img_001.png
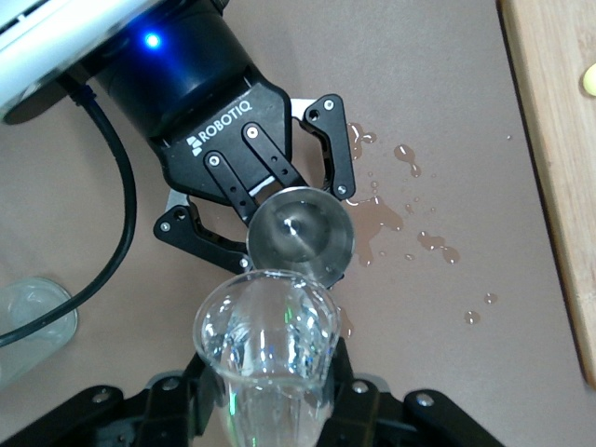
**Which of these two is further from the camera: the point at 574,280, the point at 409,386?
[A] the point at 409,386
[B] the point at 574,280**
[A]

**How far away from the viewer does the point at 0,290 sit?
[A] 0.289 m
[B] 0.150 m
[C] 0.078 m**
[A]

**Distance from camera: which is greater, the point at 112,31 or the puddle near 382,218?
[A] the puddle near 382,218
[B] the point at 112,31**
[A]

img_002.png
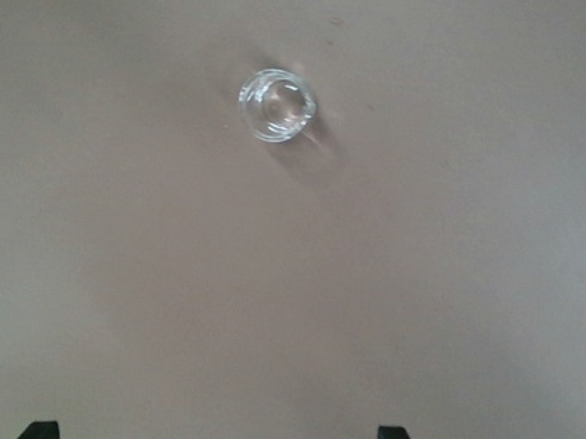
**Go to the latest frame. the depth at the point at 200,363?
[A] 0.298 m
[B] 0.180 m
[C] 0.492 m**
[C]

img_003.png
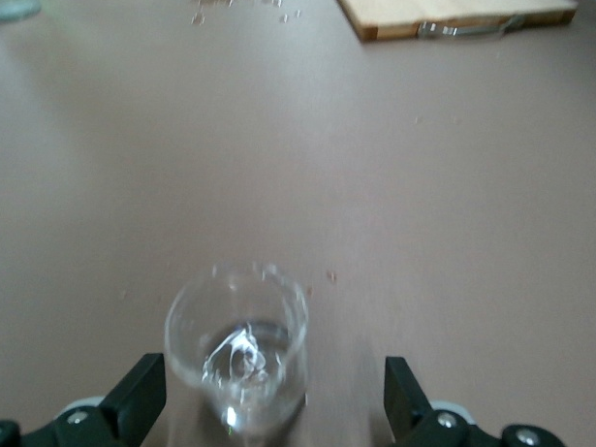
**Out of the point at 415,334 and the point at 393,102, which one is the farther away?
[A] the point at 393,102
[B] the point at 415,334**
[A]

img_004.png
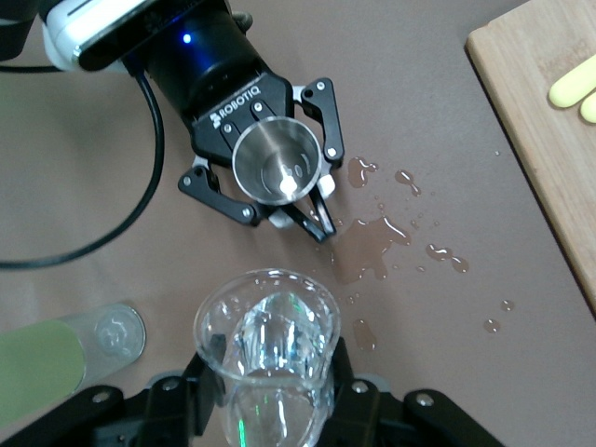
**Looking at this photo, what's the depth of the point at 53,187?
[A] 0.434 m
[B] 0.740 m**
[A]

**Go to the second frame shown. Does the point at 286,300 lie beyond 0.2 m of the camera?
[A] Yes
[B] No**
[A]

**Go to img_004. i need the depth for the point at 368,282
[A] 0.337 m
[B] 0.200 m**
[A]

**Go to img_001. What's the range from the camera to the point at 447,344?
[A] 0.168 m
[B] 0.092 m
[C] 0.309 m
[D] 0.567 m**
[C]

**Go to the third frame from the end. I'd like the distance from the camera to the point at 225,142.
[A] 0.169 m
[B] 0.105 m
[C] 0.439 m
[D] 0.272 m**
[C]

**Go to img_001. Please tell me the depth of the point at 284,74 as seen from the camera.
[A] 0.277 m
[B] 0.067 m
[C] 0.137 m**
[A]

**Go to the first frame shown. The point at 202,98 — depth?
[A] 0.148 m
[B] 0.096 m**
[A]

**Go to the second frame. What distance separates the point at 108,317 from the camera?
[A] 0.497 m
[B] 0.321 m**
[A]

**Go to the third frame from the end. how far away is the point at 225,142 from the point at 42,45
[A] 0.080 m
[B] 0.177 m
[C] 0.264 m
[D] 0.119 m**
[B]

